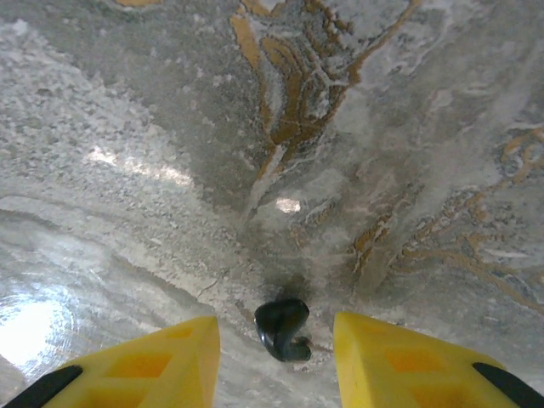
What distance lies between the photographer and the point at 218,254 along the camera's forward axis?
0.097 meters

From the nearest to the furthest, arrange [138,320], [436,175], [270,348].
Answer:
[436,175] < [270,348] < [138,320]

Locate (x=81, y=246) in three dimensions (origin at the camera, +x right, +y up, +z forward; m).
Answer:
(-0.060, -0.013, 0.102)

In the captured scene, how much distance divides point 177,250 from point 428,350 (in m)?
0.070

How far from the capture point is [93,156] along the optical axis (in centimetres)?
8.3

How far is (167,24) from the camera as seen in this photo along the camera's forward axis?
0.064m

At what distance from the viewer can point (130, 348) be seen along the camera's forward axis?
72 mm

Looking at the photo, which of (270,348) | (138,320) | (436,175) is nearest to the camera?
(436,175)

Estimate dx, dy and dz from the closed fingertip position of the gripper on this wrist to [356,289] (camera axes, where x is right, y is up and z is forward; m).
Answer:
(0.024, 0.010, 0.004)

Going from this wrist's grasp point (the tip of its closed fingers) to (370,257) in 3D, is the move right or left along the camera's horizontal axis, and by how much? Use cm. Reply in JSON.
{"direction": "right", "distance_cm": 2.5}

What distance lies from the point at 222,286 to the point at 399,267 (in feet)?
0.176

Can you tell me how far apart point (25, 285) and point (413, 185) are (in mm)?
132

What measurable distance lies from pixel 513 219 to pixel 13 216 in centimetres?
13.7

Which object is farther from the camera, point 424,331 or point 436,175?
point 424,331

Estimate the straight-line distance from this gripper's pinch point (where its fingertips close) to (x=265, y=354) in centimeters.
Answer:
3.6

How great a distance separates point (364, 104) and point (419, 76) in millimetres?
11

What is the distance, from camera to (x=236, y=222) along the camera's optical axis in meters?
0.089

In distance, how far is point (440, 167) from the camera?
0.239ft

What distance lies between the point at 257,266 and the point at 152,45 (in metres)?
0.062

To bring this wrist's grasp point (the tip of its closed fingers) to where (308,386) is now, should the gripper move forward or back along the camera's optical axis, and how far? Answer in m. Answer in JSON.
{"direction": "forward", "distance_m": 0.039}

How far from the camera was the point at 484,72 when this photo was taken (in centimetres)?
6.1

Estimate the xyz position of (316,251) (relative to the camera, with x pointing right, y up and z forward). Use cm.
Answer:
(1.2, -1.3, 9.2)

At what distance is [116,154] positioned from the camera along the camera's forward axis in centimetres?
8.2

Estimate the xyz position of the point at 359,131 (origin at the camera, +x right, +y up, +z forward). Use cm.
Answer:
(1.8, 1.5, 7.1)

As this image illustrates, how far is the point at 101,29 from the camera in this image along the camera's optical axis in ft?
0.215

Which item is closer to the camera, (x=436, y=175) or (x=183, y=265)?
(x=436, y=175)

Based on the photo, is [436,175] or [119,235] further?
[119,235]
